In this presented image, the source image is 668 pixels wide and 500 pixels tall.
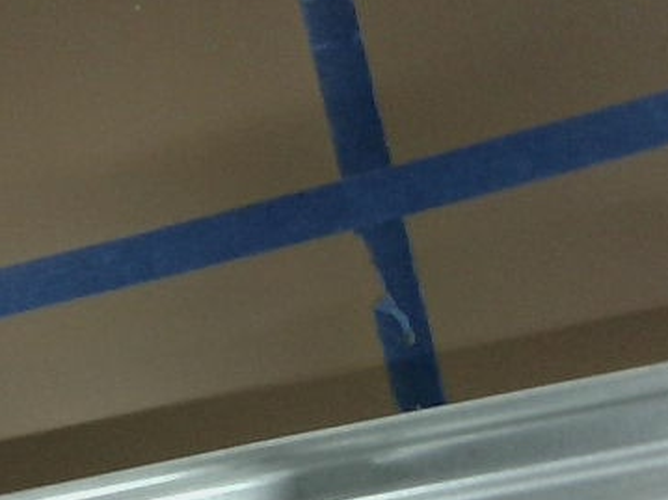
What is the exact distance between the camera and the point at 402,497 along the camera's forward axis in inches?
6.59

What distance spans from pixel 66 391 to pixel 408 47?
0.097 metres

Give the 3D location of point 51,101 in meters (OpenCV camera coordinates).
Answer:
(-0.058, -0.030, 0.176)

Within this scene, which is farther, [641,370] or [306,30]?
[306,30]

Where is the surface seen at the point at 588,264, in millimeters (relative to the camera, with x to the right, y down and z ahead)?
(48, 3, 170)

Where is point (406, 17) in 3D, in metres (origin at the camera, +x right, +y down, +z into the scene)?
(0.014, -0.045, 0.174)

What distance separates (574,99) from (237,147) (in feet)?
0.214

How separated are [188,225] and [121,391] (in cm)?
3.6

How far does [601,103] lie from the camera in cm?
17.1

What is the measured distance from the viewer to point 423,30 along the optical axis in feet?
0.569

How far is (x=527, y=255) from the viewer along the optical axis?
0.170 metres

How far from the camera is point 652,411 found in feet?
0.542

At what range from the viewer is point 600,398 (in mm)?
162

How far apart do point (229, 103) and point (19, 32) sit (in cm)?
4.6

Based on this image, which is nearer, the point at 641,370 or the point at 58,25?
the point at 641,370

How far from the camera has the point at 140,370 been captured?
0.566 feet

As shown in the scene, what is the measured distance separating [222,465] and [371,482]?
0.097ft

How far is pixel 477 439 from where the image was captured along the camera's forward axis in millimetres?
166

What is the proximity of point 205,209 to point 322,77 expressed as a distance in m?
0.035

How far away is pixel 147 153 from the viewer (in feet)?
0.573

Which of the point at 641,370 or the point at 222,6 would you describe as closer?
the point at 641,370
